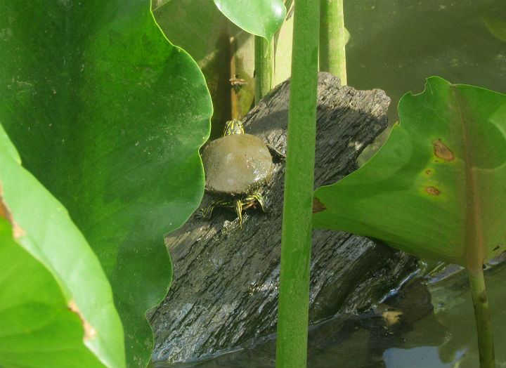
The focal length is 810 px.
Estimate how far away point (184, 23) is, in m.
1.616
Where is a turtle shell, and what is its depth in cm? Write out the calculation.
Location: (236, 164)
Edge pixels: (204, 171), (271, 158)
Size in the image = √((271 - 204)² + (171 - 158)²) = 68 px
True size ≈ 12.5 cm
Distance = focal length × true size / size in the image = 810 × 12.5 / 68 = 148.9 cm
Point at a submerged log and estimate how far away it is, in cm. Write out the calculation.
Location: (251, 254)
Edge pixels: (176, 362), (388, 98)
Size in the image = √((388 - 176)² + (362 - 98)²) = 339 px
True size ≈ 57.1 cm
Distance = focal length × true size / size in the image = 810 × 57.1 / 339 = 136.4 cm
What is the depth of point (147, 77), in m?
0.861
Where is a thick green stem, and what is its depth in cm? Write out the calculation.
Location: (482, 318)
Edge pixels: (476, 267), (488, 367)
Size in the image = √((488 - 476)² + (367 - 267)²) = 101 px
True size ≈ 12.6 cm
Distance = focal length × true size / size in the image = 810 × 12.6 / 101 = 101.0 cm
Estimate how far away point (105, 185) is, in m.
0.854
